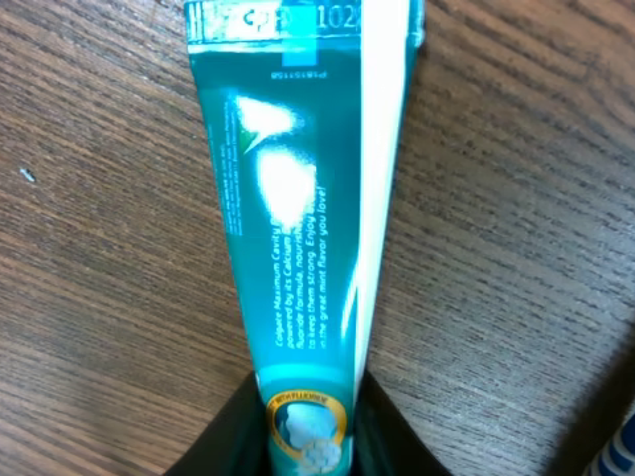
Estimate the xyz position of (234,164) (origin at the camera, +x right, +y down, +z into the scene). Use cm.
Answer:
(-1.2, -1.0, 6.1)

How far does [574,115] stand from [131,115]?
0.08m

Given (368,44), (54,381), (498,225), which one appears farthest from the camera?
(54,381)

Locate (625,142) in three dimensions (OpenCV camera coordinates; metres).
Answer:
(0.052, -0.016, 0.072)

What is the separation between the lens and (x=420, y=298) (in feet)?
0.28

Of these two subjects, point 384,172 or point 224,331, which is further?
point 224,331

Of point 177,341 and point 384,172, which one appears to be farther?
point 177,341

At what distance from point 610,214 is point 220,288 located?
75 mm

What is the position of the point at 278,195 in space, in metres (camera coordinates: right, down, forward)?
(-0.006, -0.006, 0.062)

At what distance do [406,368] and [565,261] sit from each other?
0.127 feet

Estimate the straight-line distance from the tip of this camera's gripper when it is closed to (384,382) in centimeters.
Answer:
1.7

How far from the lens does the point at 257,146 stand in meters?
0.06

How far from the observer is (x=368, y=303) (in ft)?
0.23

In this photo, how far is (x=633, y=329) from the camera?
87mm

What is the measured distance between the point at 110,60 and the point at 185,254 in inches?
1.46

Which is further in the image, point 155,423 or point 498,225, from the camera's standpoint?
point 155,423

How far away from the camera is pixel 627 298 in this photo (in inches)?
3.30

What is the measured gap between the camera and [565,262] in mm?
82

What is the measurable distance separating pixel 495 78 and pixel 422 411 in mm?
72

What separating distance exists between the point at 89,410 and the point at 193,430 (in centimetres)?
2.6

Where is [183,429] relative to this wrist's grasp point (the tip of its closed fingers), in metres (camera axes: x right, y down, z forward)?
(-0.032, 0.013, 0.010)

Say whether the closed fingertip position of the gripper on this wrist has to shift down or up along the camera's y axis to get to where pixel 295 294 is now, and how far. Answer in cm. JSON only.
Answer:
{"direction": "up", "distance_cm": 2.5}

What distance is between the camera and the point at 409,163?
0.249 ft

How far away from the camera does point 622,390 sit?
0.305 feet

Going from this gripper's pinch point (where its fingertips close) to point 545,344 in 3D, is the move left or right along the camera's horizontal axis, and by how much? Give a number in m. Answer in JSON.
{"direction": "right", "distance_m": 0.049}

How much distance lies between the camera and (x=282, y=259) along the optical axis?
6.5cm

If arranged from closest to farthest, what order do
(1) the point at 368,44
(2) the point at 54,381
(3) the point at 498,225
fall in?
(1) the point at 368,44
(3) the point at 498,225
(2) the point at 54,381
